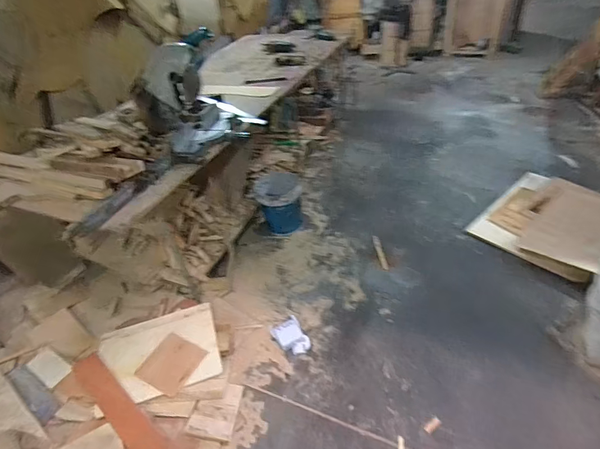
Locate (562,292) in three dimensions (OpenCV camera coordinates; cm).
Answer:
(117.2, 30.5, 163.4)

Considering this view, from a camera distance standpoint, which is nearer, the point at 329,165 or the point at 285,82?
the point at 285,82

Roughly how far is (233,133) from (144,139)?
14.54 inches

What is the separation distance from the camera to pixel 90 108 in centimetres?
224.9

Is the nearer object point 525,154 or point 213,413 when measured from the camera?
point 213,413

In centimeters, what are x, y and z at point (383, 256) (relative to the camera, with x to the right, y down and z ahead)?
(45.7, 17.6, 199.3)

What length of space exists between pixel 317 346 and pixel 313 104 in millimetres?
1726

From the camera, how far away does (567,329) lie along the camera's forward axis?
1509 mm

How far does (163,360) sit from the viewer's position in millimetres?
1599

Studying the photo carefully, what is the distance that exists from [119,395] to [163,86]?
4.228ft

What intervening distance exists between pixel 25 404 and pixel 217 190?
131.4cm

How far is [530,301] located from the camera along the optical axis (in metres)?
1.65

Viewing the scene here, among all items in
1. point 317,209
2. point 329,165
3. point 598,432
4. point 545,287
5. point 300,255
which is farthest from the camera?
point 329,165

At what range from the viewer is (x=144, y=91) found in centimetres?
155.6

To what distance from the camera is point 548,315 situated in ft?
5.19

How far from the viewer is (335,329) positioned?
172.1 cm

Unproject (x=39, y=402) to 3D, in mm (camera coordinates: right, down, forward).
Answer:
(-1146, 781, 1608)

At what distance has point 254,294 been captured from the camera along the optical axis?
190.5cm

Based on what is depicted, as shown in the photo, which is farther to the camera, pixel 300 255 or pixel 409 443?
pixel 300 255

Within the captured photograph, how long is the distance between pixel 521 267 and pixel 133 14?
2.75 meters

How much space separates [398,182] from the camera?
7.994 ft

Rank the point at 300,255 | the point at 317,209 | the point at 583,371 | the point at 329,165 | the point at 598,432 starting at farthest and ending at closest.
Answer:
the point at 329,165, the point at 317,209, the point at 300,255, the point at 583,371, the point at 598,432

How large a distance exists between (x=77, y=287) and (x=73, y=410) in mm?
716
